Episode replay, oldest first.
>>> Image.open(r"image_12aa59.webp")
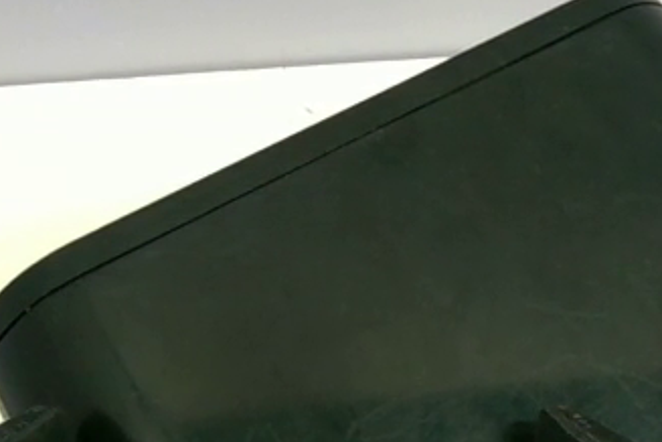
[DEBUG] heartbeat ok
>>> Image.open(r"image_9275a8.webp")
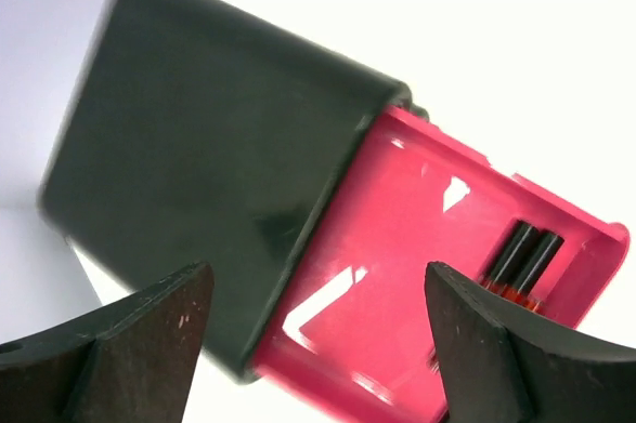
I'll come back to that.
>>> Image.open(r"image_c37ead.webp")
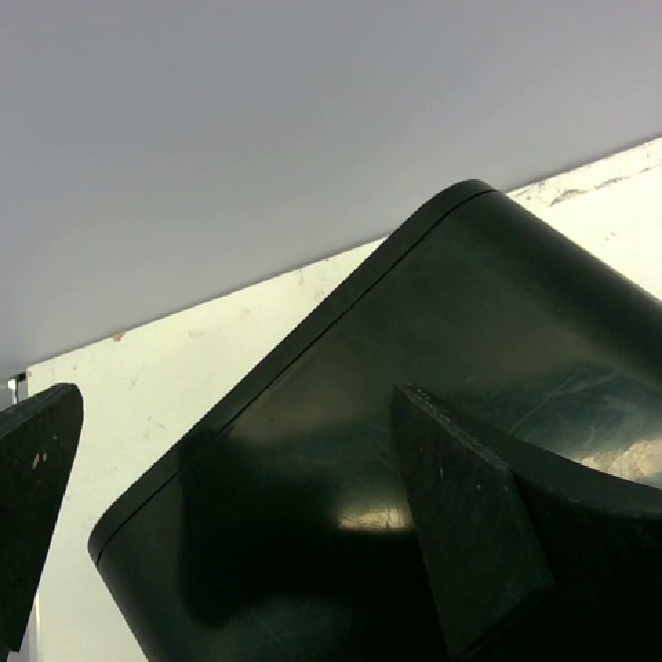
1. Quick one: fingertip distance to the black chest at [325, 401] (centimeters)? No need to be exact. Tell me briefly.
Estimated at 3 centimetres.
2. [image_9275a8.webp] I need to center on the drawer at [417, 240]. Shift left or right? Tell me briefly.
Right.
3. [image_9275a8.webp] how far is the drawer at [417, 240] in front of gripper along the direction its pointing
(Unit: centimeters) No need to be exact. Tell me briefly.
About 7 centimetres.
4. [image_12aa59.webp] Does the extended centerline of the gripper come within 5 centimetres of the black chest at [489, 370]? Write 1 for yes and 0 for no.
1
